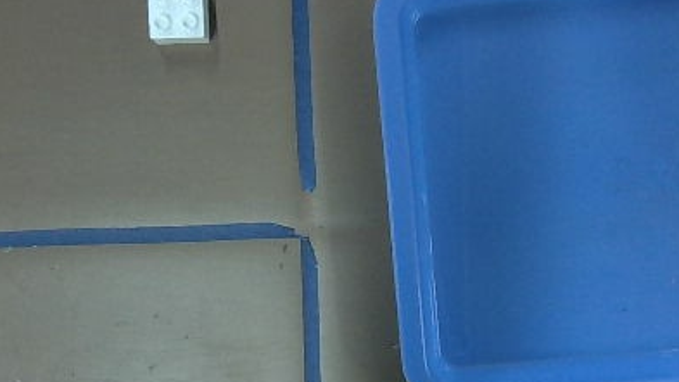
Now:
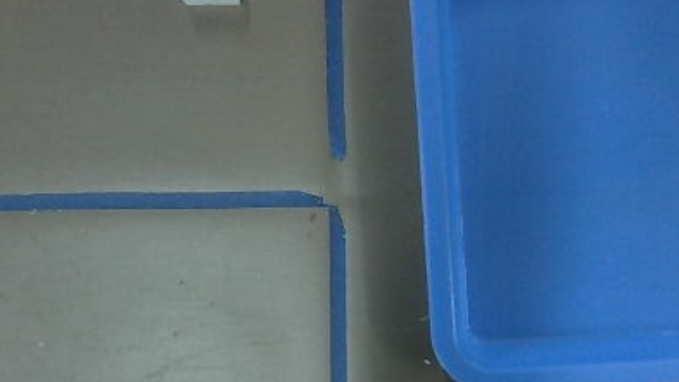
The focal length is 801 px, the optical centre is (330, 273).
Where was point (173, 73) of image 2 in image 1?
[144, 110]
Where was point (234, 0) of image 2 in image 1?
[203, 39]
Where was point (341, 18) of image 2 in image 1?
[307, 53]
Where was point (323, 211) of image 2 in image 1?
[295, 242]
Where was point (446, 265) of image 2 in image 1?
[416, 293]
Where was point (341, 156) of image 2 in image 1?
[311, 187]
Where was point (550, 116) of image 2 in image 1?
[515, 145]
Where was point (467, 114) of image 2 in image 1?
[433, 145]
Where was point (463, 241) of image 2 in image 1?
[434, 269]
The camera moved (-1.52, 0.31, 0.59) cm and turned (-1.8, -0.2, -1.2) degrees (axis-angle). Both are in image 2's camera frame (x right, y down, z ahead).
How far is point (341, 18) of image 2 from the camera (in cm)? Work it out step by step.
Same point in image 1: (307, 53)
Lens distortion: small
With the camera's turn undone = (307, 53) rotated by (1.8, 0.2, 1.2) degrees = (315, 25)
Parallax in x = 315 - 341 = -26 px
Pixels from centre = 315 - 330 = -15 px
Depth = (focal length × move right - pixels from centre × move ahead) / parallax = (801 × (-1.52) - (-15) × 0.59) / (-26) = (-1217.52 - (-8.85)) / (-26) = -1208.67 / (-26) = 46.5 cm
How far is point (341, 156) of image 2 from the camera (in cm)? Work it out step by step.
Same point in image 1: (311, 187)
Lens distortion: small
With the camera's turn undone = (311, 187) rotated by (1.8, 0.2, 1.2) degrees = (316, 161)
Parallax in x = 316 - 341 = -25 px
Pixels from centre = 316 - 330 = -14 px
Depth = (focal length × move right - pixels from centre × move ahead) / parallax = (801 × (-1.52) - (-14) × 0.59) / (-25) = (-1217.52 - (-8.26)) / (-25) = -1209.26 / (-25) = 48.4 cm
